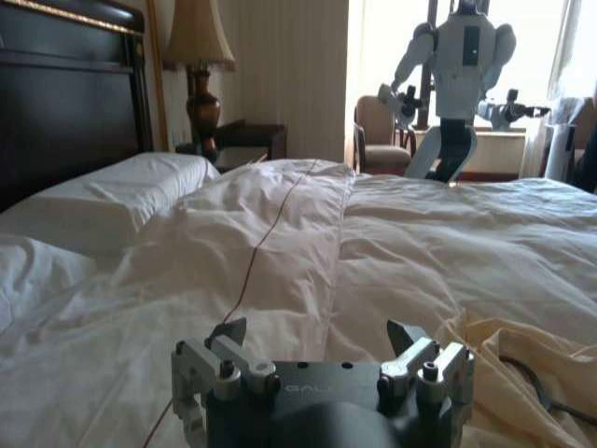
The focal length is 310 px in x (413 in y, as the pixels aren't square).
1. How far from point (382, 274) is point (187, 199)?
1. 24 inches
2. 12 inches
1. 24 inches
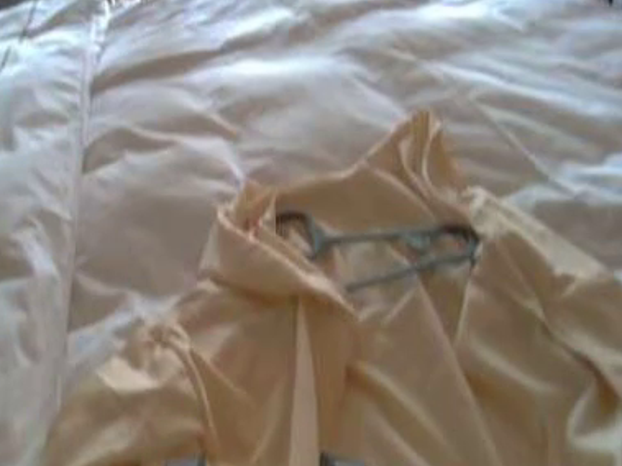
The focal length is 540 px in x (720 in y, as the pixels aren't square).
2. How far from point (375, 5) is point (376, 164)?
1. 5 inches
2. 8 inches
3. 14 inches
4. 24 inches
4. 24 inches
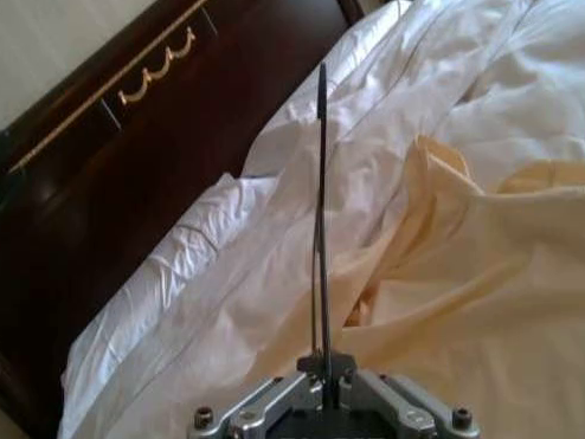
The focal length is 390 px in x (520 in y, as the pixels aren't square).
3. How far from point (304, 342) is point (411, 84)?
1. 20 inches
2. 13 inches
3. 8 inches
1. 20 inches
